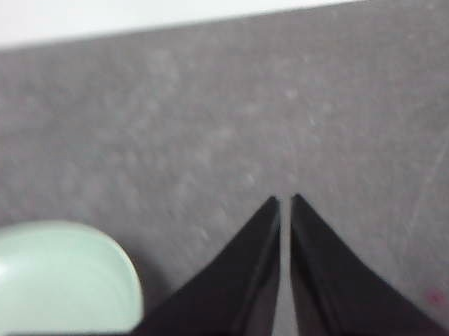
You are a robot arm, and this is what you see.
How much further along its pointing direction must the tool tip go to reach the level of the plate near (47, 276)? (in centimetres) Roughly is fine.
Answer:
That'd be 14 centimetres.
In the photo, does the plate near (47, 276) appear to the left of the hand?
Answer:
Yes.
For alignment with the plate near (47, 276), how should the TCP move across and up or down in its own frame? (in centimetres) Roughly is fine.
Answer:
It's 16 centimetres left and 14 centimetres down.
